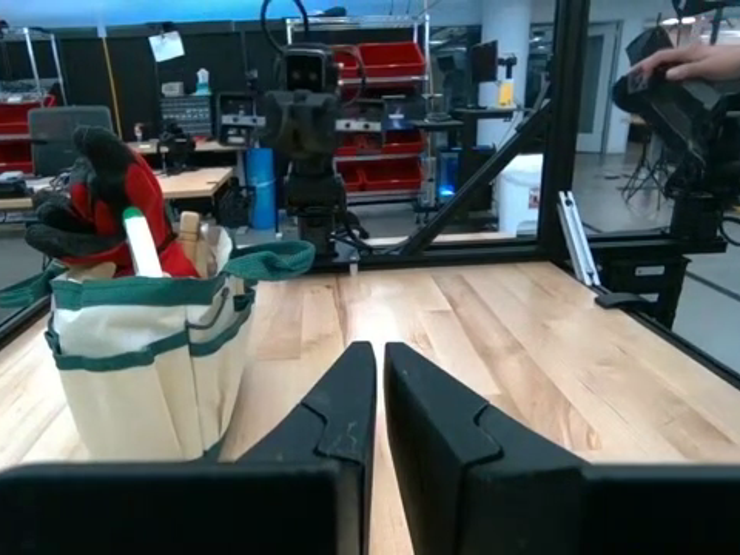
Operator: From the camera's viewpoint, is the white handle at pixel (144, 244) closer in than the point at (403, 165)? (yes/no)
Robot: yes
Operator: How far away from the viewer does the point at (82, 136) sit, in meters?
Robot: Looks like 0.331 meters.
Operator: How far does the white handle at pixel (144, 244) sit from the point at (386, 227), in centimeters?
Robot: About 397.6 centimeters apart.
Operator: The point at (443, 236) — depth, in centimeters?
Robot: Estimated at 85.3 centimeters.
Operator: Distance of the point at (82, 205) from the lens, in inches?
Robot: It's 14.0 inches away.
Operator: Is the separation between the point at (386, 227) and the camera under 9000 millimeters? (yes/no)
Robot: yes
